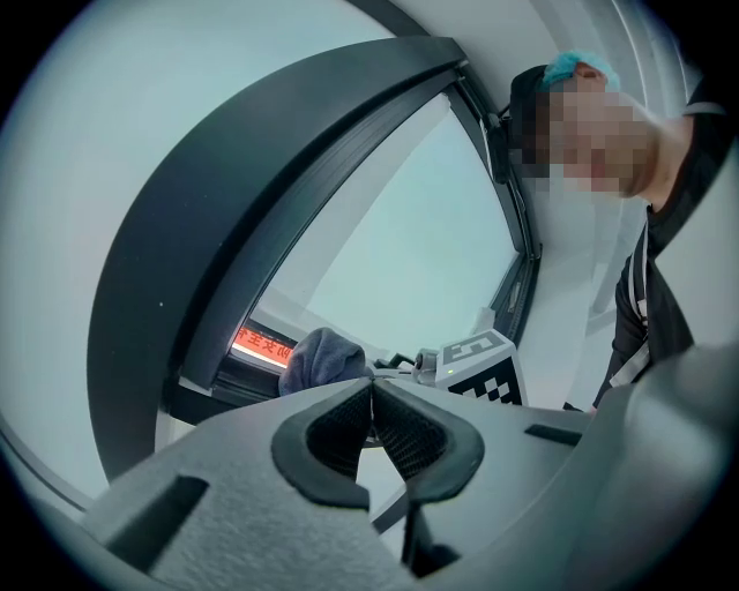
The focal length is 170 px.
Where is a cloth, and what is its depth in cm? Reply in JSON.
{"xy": [323, 358], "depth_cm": 17.7}
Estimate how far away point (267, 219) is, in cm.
12.4
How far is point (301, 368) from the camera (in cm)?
16.8
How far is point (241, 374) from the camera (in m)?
0.147
